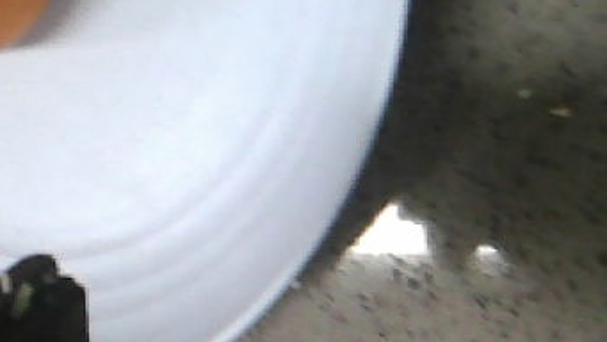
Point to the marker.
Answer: I can't tell, because I don't see any marker.
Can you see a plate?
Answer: yes
